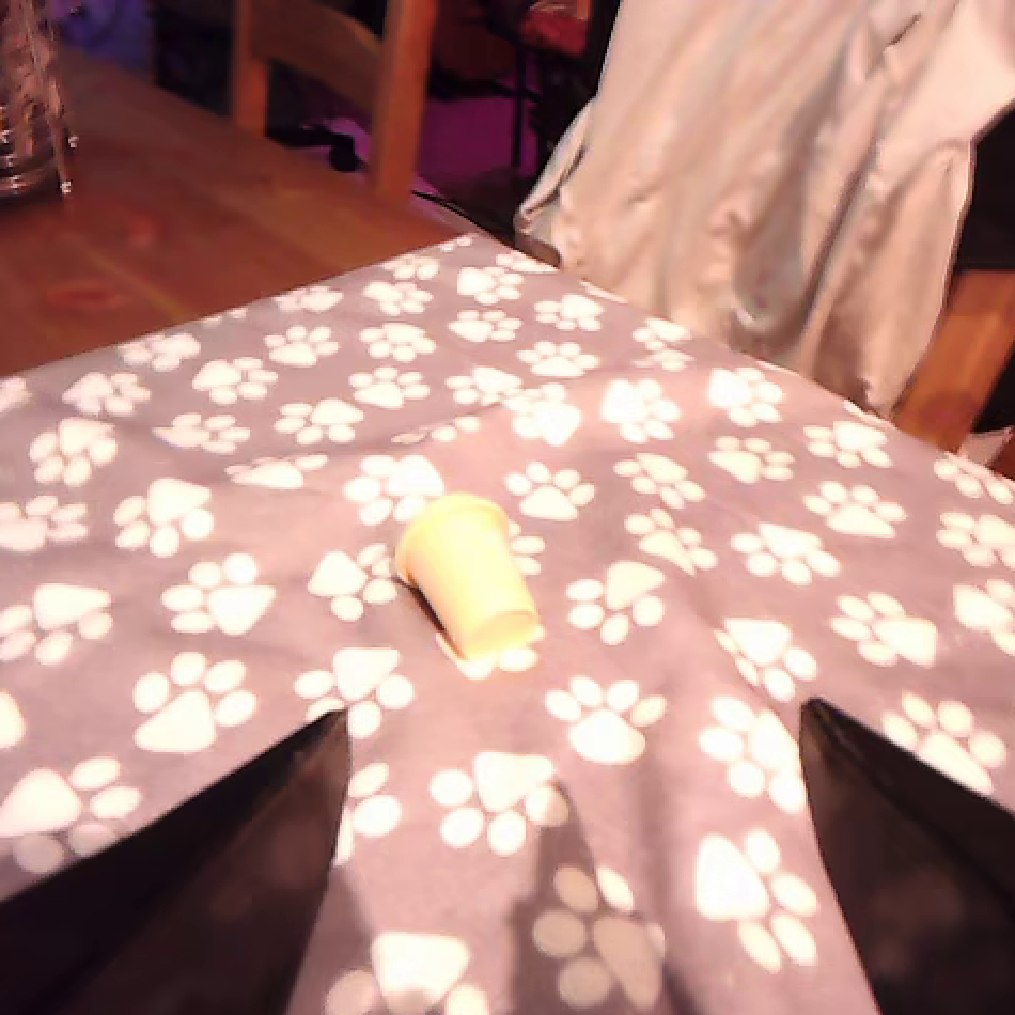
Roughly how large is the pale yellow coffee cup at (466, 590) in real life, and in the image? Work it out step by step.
Real size ≈ 4.7 cm
Edges: (438, 501), (487, 655)
Size in pixels = √((487 - 438)² + (655 - 501)²) = 162 px
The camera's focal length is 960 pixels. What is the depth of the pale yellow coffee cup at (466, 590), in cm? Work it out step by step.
Depth = focal length × real size / size in pixels = 960 × 4.7 / 162 = 27.9 cm
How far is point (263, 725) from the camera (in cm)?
25.3
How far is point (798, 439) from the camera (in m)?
0.39
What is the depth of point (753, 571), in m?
0.32
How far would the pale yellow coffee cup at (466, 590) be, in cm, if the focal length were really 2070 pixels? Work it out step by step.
Depth = focal length × real size / size in pixels = 2070 × 4.7 / 162 = 60.1 cm
